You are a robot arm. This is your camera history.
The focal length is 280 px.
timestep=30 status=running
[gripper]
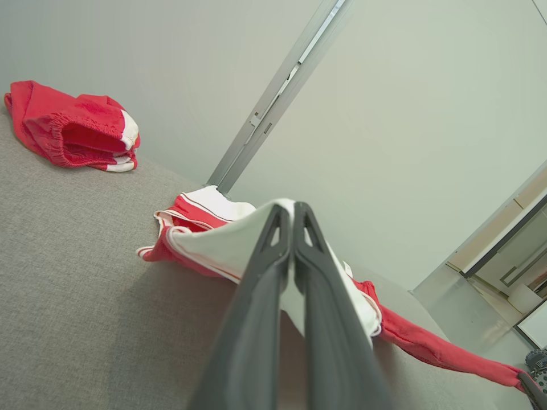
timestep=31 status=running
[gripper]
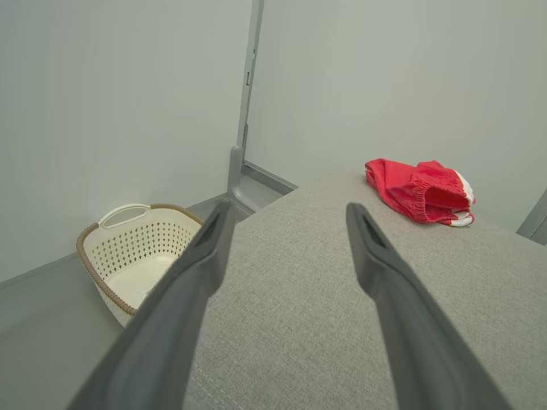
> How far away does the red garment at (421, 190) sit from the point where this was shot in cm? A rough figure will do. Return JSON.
{"result_cm": 39}
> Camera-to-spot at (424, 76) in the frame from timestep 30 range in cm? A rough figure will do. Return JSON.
{"result_cm": 79}
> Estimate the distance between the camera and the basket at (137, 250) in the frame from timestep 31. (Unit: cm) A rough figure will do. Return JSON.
{"result_cm": 72}
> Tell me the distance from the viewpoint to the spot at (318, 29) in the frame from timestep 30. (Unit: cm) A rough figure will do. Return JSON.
{"result_cm": 70}
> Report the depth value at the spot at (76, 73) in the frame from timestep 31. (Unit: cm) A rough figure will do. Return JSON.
{"result_cm": 46}
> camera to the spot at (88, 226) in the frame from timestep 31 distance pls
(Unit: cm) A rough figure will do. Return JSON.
{"result_cm": 61}
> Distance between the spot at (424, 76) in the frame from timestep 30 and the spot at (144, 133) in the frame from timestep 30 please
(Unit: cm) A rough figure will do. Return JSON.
{"result_cm": 82}
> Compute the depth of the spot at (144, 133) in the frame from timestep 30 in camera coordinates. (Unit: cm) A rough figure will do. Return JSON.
{"result_cm": 76}
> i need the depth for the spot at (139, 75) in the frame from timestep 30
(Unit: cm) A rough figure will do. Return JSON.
{"result_cm": 69}
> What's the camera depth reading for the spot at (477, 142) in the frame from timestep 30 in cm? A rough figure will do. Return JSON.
{"result_cm": 92}
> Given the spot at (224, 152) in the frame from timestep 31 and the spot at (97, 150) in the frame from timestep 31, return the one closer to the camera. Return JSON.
{"result": "spot at (97, 150) in the frame from timestep 31"}
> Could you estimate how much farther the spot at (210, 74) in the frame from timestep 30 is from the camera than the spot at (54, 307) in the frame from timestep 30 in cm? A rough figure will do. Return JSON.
{"result_cm": 49}
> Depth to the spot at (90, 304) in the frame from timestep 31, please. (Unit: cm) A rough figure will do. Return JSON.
{"result_cm": 60}
